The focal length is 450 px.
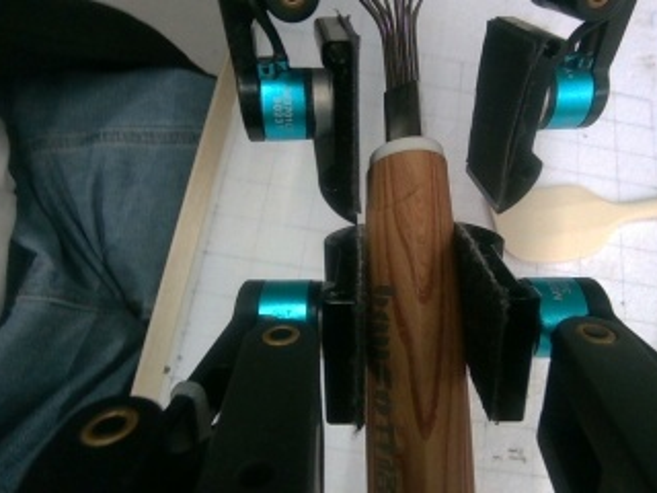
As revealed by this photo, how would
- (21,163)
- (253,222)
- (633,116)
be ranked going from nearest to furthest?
1. (253,222)
2. (633,116)
3. (21,163)

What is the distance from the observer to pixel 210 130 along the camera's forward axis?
24.2 cm

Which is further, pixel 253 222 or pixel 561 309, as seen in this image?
pixel 253 222

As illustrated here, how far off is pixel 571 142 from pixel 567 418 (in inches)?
8.87

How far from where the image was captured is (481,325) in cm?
7.3

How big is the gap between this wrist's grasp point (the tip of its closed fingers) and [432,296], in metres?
0.035

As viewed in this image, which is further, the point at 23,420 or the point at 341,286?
the point at 23,420

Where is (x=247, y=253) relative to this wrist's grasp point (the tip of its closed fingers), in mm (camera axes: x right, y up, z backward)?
(-57, 3, -110)

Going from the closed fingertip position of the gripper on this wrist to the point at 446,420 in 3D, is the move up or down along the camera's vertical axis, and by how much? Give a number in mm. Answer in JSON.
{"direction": "down", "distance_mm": 22}

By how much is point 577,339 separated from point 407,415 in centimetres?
2.8

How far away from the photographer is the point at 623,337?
62mm

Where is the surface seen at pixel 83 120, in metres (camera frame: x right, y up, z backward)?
(-0.162, 0.084, -0.308)

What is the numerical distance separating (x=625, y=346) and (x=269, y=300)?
5.3 centimetres

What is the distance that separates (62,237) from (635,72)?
376mm

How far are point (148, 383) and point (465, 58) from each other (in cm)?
24.2

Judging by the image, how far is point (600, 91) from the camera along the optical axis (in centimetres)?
9.6

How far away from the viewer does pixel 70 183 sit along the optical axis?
0.300 meters

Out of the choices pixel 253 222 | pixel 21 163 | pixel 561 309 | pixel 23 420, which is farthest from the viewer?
pixel 21 163

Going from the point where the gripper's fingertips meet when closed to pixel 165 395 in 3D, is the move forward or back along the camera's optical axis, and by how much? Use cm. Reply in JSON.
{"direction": "forward", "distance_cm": 9.0}

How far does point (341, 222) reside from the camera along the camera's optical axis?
0.744ft

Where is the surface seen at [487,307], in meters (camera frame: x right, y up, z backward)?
(0.026, -0.010, -0.071)

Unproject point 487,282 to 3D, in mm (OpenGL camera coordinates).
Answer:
(26, -6, -71)

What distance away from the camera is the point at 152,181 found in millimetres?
309

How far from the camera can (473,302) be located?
3.02 inches

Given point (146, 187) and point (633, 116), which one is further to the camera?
point (146, 187)

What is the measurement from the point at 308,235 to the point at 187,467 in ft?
0.553

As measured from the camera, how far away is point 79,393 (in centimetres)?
29.4
